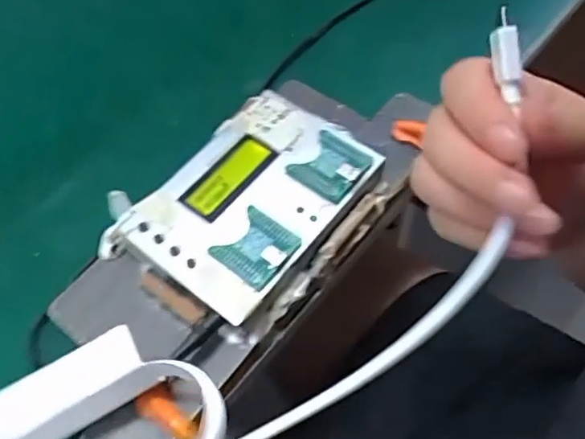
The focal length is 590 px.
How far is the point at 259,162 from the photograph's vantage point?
380 mm

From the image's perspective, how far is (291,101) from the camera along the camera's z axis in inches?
15.94

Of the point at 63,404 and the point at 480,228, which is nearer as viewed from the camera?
the point at 480,228

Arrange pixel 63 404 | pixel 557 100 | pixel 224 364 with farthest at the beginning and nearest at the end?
pixel 224 364
pixel 63 404
pixel 557 100

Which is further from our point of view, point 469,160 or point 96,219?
point 96,219

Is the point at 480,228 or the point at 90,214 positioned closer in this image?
the point at 480,228

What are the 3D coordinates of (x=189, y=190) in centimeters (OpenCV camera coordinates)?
(-6.4, -1.8, 36.9)

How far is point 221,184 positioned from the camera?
0.369m

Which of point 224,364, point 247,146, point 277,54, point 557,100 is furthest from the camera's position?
point 277,54

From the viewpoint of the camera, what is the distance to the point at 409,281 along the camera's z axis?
504 mm

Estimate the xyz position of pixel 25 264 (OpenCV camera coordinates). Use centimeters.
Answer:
(-17.8, 3.0, 39.5)

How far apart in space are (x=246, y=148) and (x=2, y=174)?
0.609ft

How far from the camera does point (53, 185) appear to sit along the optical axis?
420mm

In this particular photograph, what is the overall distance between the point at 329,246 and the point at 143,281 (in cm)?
11.5

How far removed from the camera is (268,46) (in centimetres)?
90.5

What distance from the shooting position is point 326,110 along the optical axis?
425 millimetres

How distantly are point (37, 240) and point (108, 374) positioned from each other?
0.151 meters

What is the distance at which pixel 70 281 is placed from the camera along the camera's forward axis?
381 millimetres

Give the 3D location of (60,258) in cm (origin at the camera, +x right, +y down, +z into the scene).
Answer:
(-15.4, 2.6, 39.4)

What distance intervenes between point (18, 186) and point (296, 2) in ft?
1.697

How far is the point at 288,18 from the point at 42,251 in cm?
56.6

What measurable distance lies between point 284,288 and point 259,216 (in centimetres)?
4.5

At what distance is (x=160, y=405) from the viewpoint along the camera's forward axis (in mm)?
311
